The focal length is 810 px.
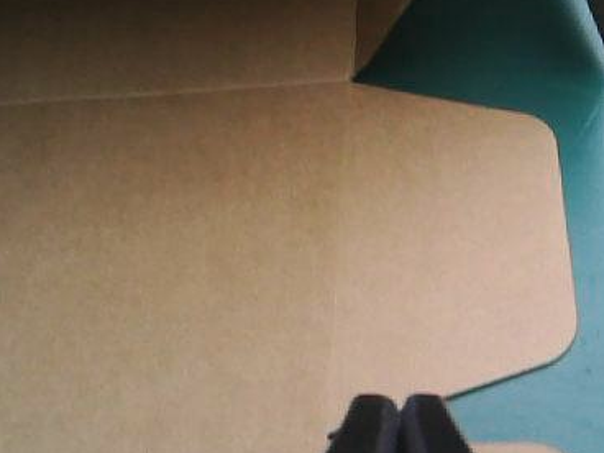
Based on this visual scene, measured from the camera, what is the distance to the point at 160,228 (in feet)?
1.230

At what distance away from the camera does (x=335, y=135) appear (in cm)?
38.3

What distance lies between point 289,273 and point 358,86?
0.106 m

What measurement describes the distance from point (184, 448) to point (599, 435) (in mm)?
157

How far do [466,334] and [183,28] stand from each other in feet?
0.753

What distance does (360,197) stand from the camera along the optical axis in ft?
1.188

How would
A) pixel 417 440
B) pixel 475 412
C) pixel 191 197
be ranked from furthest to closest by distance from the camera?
pixel 191 197 > pixel 475 412 > pixel 417 440

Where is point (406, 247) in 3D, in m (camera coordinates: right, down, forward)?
(0.045, 0.009, 0.344)

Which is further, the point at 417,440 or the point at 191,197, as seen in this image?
the point at 191,197

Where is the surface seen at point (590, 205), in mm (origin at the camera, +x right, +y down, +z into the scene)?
(123, -9, 337)

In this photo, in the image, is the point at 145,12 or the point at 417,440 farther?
the point at 145,12

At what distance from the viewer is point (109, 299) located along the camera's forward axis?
0.361m

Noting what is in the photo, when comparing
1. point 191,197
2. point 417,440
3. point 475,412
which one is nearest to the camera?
point 417,440

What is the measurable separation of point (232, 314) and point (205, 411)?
42 millimetres

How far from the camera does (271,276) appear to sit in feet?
1.148

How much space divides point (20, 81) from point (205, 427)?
8.76 inches

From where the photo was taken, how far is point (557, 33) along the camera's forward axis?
390 millimetres

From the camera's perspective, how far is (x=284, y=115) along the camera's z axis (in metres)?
0.395

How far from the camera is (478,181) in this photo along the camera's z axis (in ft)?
1.163

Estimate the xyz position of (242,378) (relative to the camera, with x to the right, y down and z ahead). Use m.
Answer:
(-0.024, 0.061, 0.329)

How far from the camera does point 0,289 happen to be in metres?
0.375

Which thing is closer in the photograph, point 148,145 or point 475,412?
point 475,412

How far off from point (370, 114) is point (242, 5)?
10.5cm
